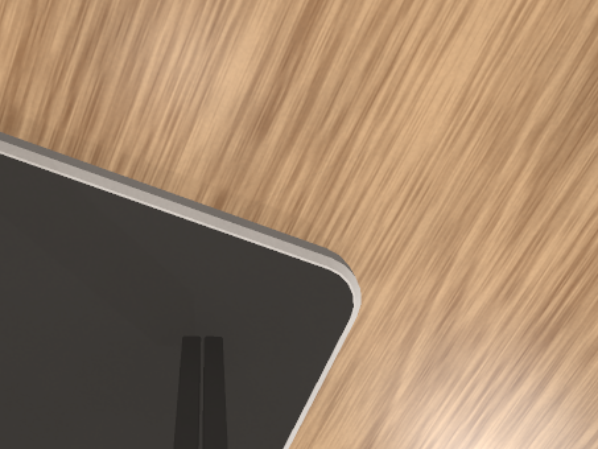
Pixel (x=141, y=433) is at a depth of twelve centimetres.
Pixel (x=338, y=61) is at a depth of ten centimetres.
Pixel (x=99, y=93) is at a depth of ten centimetres.
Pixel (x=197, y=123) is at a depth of ten centimetres.
